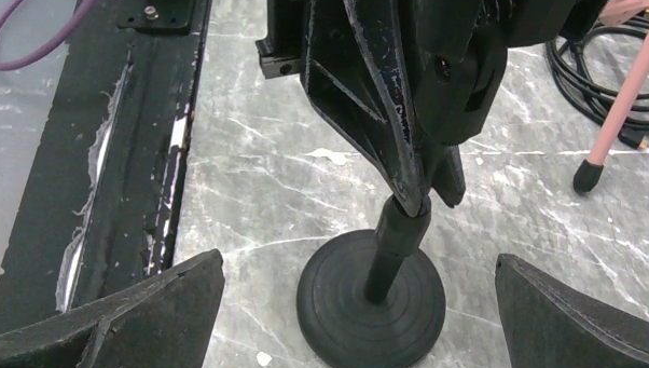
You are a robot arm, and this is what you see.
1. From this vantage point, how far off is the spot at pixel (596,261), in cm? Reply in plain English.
The distance from the camera to the spot at pixel (596,261) is 35.7 cm.
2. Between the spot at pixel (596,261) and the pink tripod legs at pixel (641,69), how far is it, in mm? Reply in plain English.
distance from the pink tripod legs at pixel (641,69) to the spot at pixel (596,261) is roughly 153 mm
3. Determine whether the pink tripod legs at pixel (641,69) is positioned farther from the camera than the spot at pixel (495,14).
Yes.
